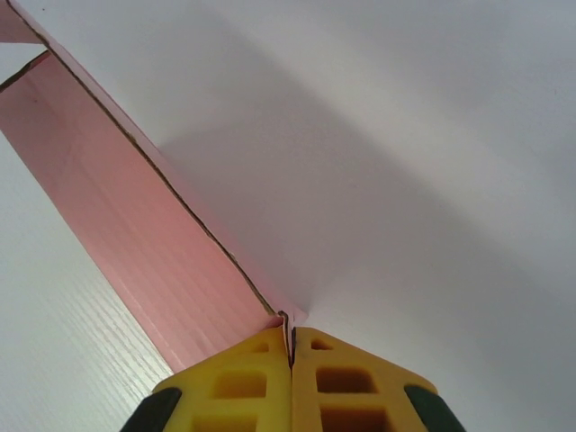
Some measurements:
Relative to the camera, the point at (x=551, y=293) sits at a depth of 192 millimeters.
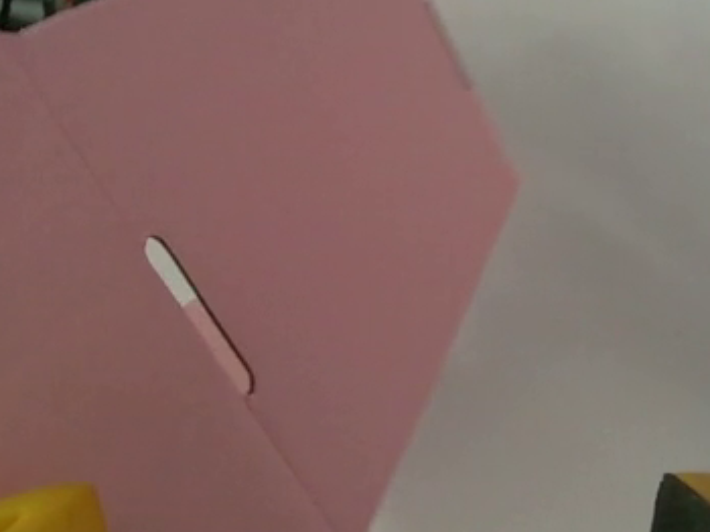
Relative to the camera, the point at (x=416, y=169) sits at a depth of 205 millimeters.
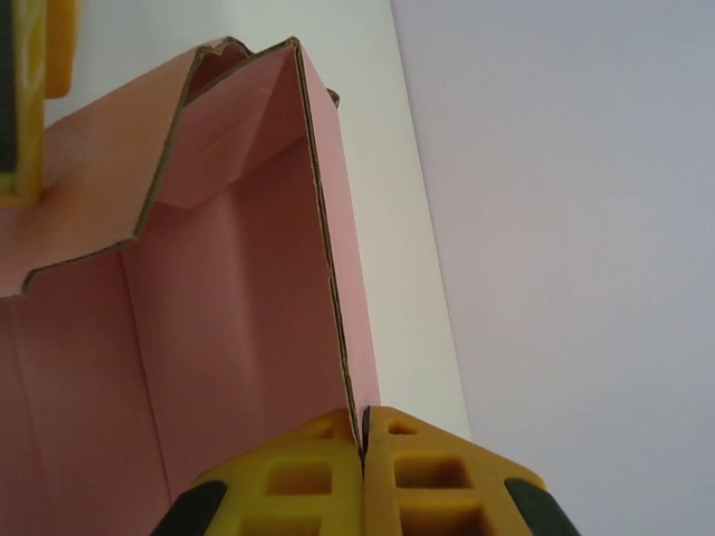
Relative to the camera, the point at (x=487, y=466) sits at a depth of 68 millimeters.
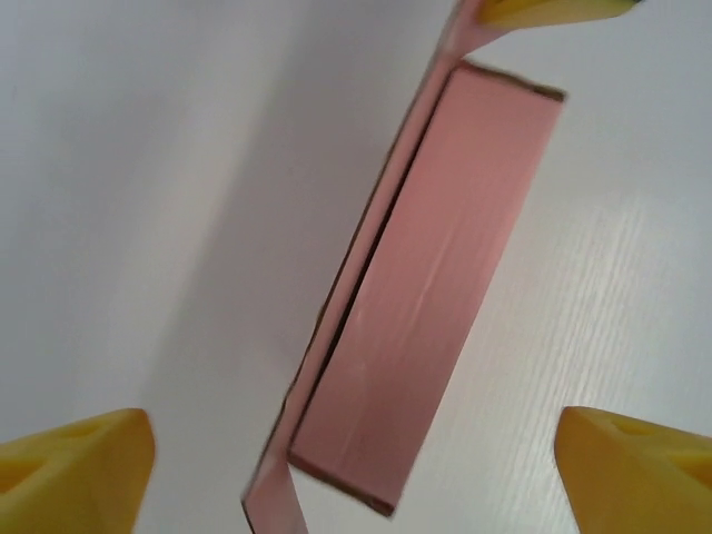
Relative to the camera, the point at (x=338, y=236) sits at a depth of 249 millimeters.
